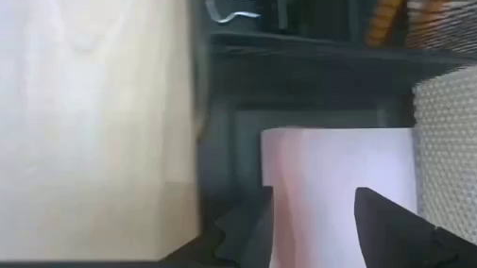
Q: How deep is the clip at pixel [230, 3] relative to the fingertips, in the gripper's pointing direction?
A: About 0.055 metres
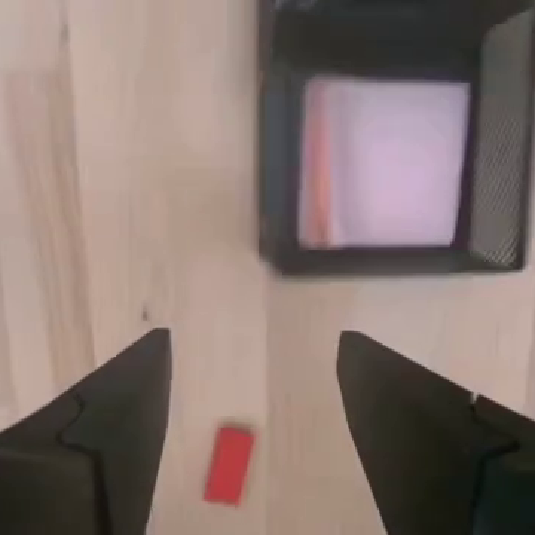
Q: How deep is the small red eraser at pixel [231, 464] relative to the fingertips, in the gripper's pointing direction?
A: About 0.125 metres
